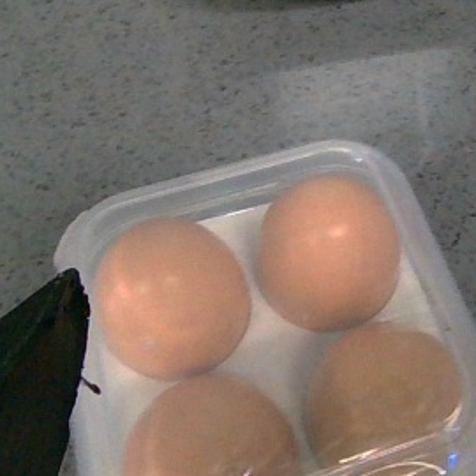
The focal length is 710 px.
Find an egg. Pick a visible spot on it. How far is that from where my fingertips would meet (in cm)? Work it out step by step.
Where the fingertips would meet: at (367, 298), depth: about 10.2 cm
Egg: at (171, 288), depth: about 17.3 cm
Ahead = object depth - fingertip depth = 17.3 - 10.2 = 7.1 cm
Right of the fingertips: about -4.2 cm
Down from the fingertips: about 1.3 cm
Total distance = sqrt(ahead^2 + right^2 + down^2) = sqrt(7.1^2 + (-4.2)^2 + 1.3^2) = 8.4 cm
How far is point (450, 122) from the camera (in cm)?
28.6
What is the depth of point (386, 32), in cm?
31.7
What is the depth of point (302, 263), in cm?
18.6
